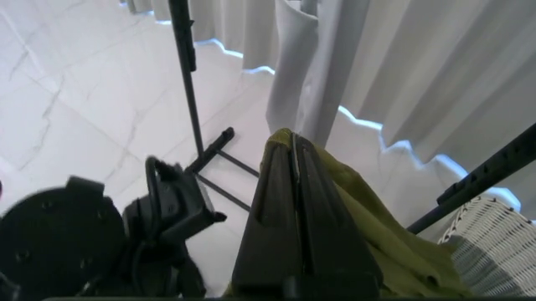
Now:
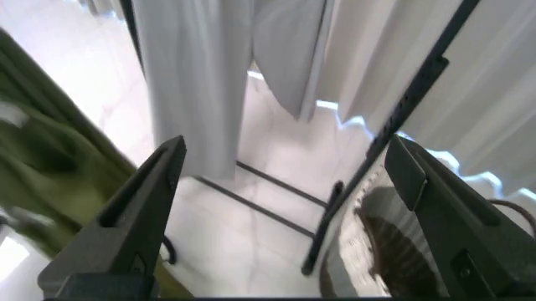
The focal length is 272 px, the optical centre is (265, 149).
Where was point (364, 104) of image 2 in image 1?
[414, 128]
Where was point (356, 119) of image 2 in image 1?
[401, 143]
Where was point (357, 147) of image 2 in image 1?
[402, 175]
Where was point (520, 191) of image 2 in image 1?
out of view
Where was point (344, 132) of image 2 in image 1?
[388, 156]
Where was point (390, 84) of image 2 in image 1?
[449, 109]
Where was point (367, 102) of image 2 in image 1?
[417, 126]
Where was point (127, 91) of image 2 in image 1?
[160, 95]
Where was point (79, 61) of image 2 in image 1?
[113, 60]
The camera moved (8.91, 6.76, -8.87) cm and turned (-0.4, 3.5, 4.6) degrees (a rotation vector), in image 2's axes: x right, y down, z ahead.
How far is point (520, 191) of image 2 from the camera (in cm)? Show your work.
Same point in image 1: out of view, so can't triangulate
Depth by eye ≈ 116.0 cm
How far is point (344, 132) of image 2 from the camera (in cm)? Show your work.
Same point in image 1: (388, 156)
Lens distortion: small
Without the rotation = (388, 156) rotated by (0.4, -3.5, -4.6) degrees = (369, 145)
Parallax in x = 369 - 344 = 25 px
Pixels from centre = 369 - 265 = 104 px
Depth = (focal length × move right - pixels from centre × move ahead) / parallax = (272 × 8.91 - 104 × (-8.87)) / 25 = (2423.52 - (-922.48)) / 25 = 3346 / 25 = 133.8 cm
